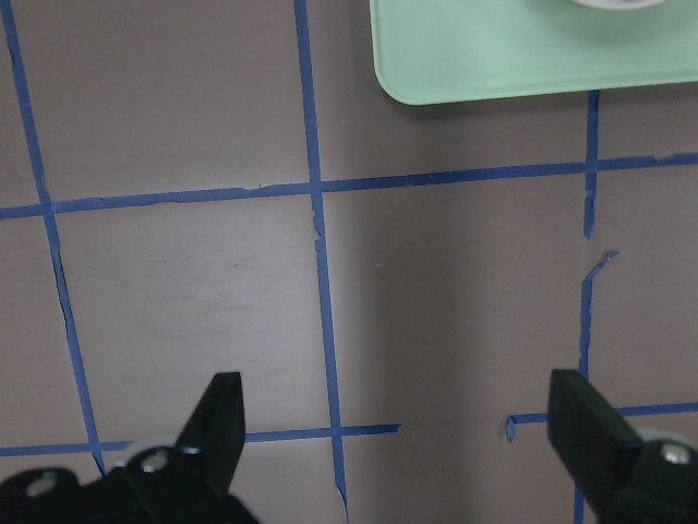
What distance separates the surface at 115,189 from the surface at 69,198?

0.042m

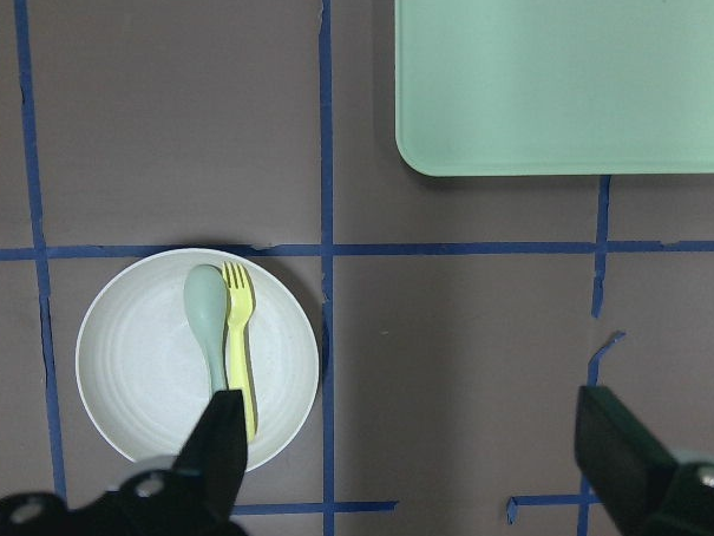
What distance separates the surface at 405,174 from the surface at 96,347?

0.300m

